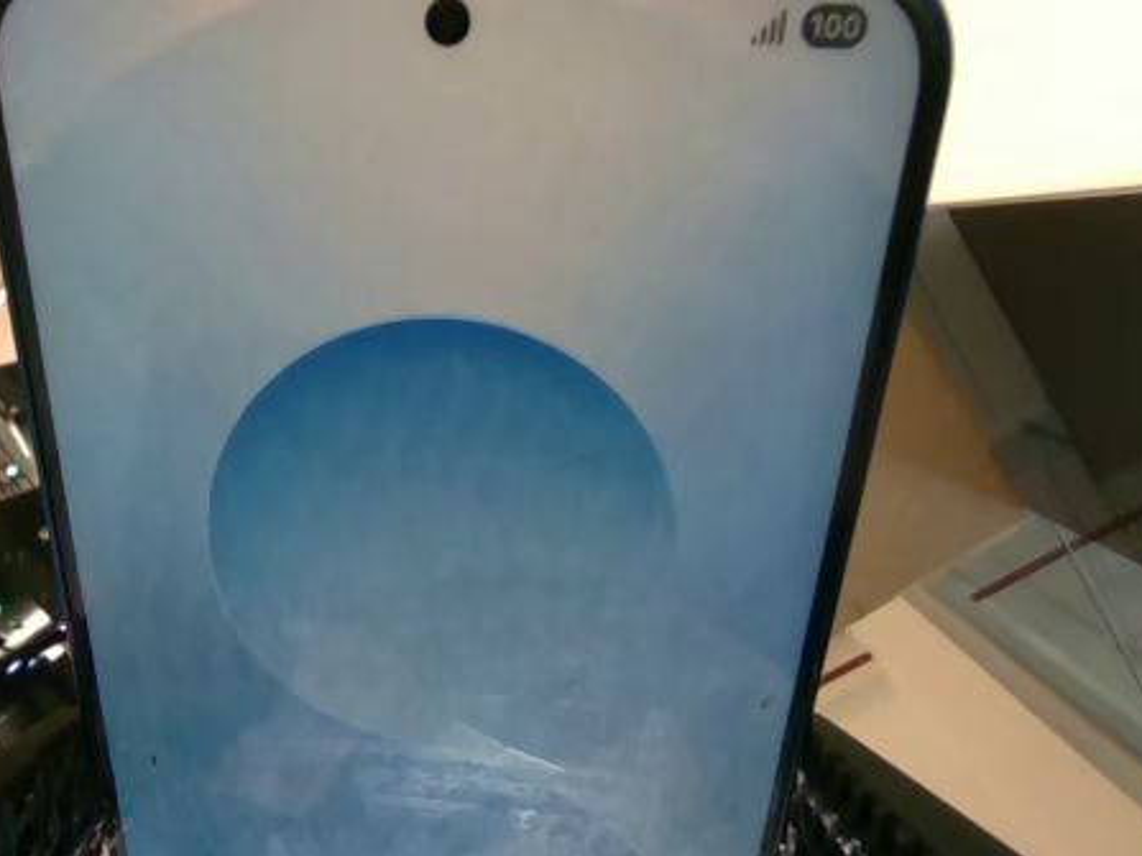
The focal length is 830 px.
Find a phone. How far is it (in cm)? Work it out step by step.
Position in the image: (461, 254)
Endpoints: (42, 459), (864, 459)
Size in pixels = 864 - 42 = 822 px
Actual size ≈ 7.7 cm
Distance from the camera = focal length · actual size / size in pixels = 830 · 7.7 / 822 = 7.8 cm
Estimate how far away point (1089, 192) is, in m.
0.538
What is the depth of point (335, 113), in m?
0.068
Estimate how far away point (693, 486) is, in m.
0.077
